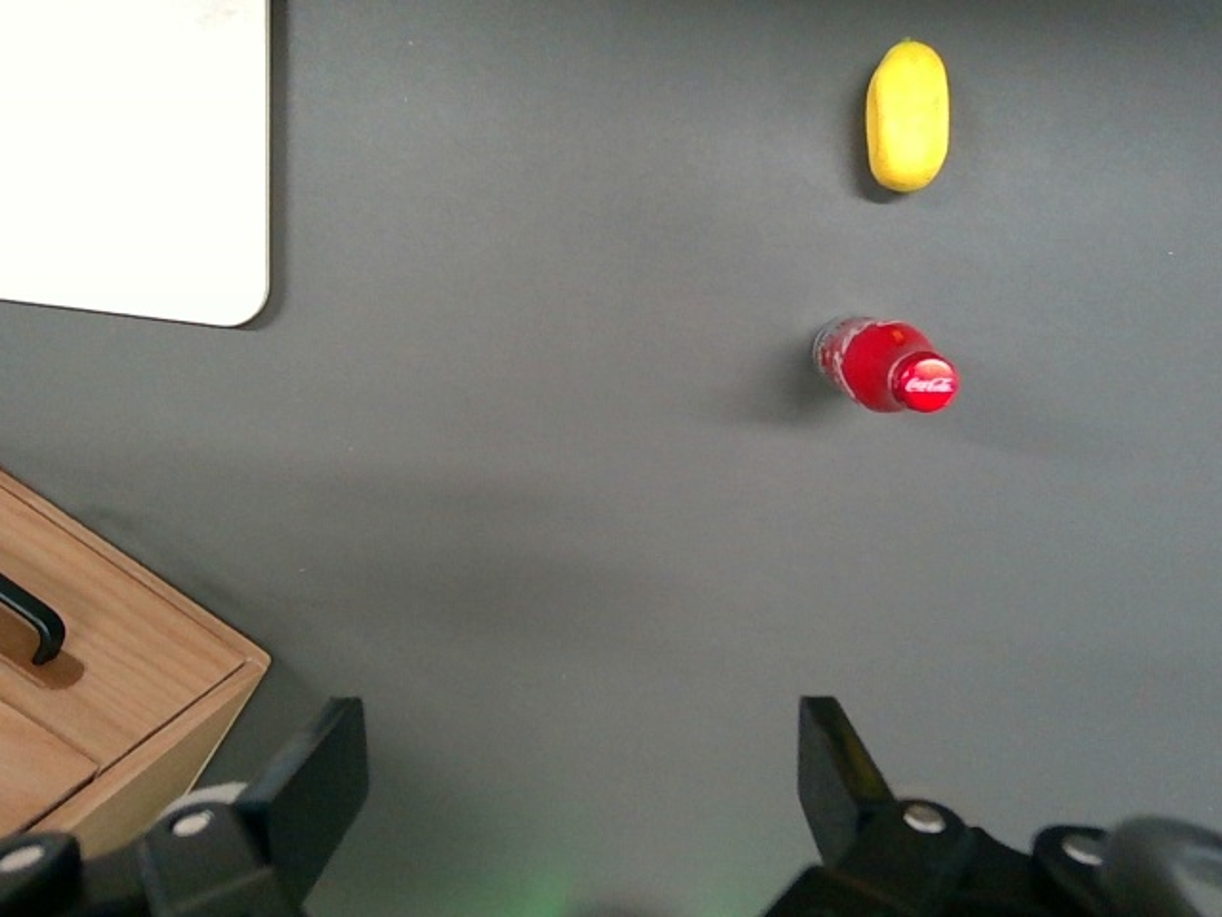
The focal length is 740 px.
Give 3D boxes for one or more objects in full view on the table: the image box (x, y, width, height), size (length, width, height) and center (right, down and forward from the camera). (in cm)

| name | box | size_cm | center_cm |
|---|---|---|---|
| red coca-cola bottle | [813, 317, 146, 96] | [4.3, 4.1, 18.0] | [14.5, -5.9, 42.6] |

